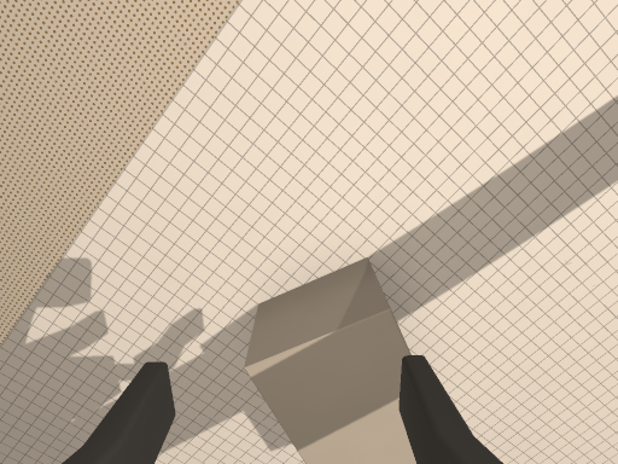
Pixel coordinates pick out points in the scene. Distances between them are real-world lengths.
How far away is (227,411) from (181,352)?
7.1 centimetres

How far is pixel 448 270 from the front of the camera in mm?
274

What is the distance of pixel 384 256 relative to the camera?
27.0 cm

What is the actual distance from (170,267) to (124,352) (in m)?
0.09

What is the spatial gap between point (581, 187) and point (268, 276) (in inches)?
9.23

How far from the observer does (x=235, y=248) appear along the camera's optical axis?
0.872 feet

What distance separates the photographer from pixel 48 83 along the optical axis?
94.7 centimetres

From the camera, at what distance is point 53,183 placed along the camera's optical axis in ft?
3.39

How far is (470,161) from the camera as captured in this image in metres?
0.25

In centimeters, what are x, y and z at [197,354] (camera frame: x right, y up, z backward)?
(-9.2, -10.1, -29.5)

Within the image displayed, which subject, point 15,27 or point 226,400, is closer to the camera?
point 226,400

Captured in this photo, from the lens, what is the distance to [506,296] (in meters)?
0.28

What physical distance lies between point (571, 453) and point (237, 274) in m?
0.36

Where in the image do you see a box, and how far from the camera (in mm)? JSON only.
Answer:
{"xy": [333, 369], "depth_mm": 211}

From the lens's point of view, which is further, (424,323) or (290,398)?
(424,323)

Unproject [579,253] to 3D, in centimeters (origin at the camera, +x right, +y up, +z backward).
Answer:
(20.5, -1.6, -27.2)

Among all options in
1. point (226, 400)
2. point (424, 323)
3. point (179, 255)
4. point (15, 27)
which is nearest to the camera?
point (179, 255)

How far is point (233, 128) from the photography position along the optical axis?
0.781 feet
